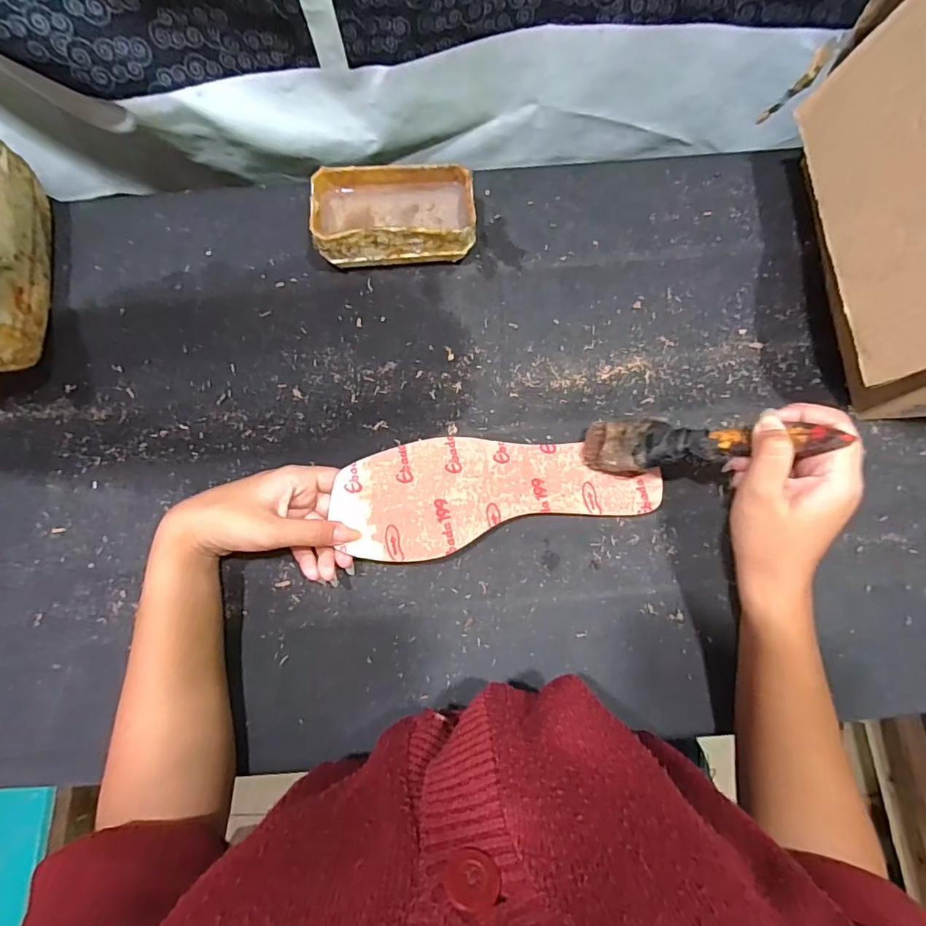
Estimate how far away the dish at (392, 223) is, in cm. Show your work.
Edges: (308, 218), (476, 216)
Real size ~ 13.5 cm
Size in pixels = sqrt((476 - 308)**2 + (218 - 216)**2) = 168 px
Focal length ~ 500 px
Distance = focal length * real size / size in pixels = 500 * 13.5 / 168 = 40.2 cm
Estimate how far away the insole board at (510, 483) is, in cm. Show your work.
Edges: (340, 548), (661, 479)
Real size ~ 24.1 cm
Size in pixels = sqrt((661 - 340)**2 + (548 - 479)**2) = 328 px
Distance = focal length * real size / size in pixels = 500 * 24.1 / 328 = 36.7 cm
